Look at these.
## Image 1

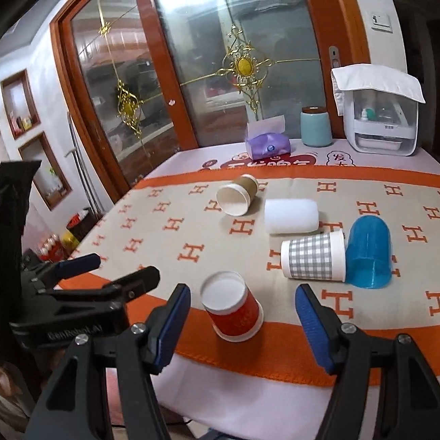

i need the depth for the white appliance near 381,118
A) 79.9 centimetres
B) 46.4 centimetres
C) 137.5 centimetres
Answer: B
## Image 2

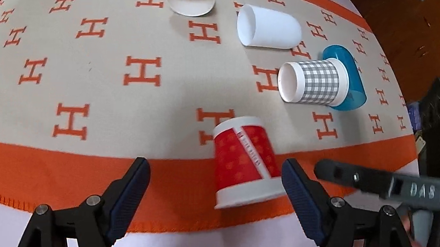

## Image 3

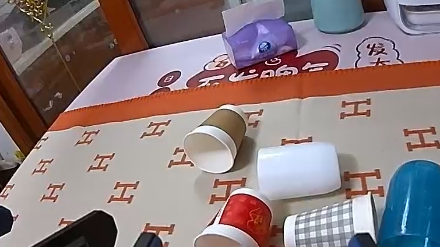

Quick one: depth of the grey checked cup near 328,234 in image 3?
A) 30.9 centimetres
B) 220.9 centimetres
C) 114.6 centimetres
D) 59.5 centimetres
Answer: A
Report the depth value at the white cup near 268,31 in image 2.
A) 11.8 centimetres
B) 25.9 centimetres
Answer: B
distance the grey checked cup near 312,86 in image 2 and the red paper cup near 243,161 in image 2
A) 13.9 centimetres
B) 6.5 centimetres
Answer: A
